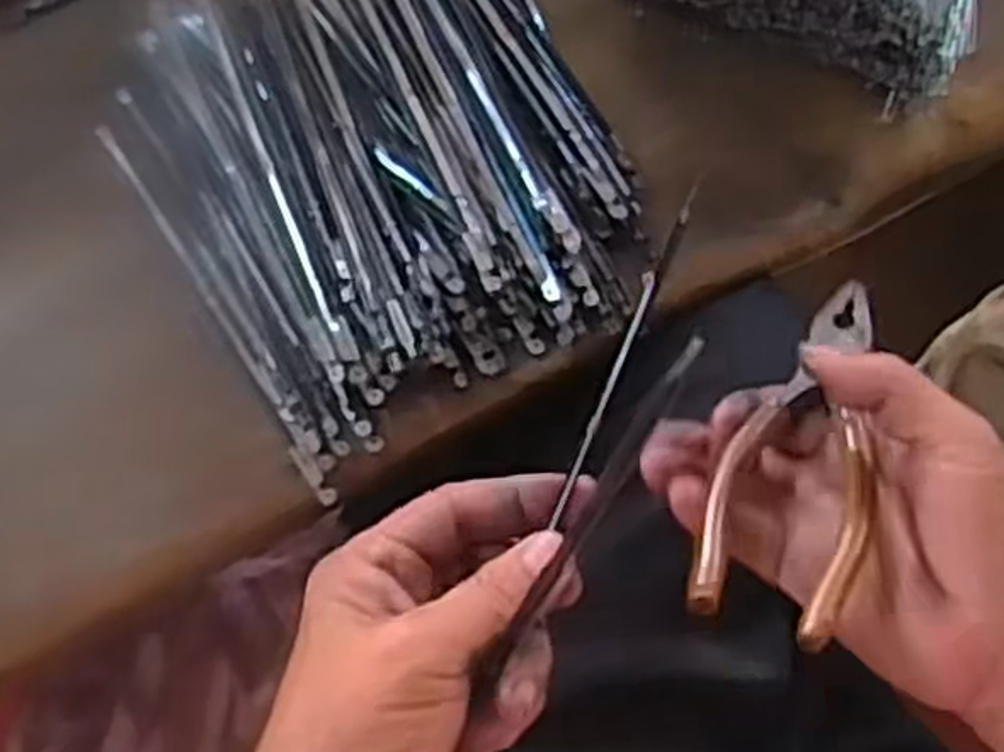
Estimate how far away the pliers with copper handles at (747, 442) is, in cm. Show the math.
Endpoints: (852, 280), (808, 650)
Real size ≈ 12.5 cm
Size in the image = √((852 - 808)² + (650 - 280)²) = 373 px
Focal length ≈ 1130 px
Depth = focal length · real size / size in the image = 1130 · 12.5 / 373 = 37.9 cm
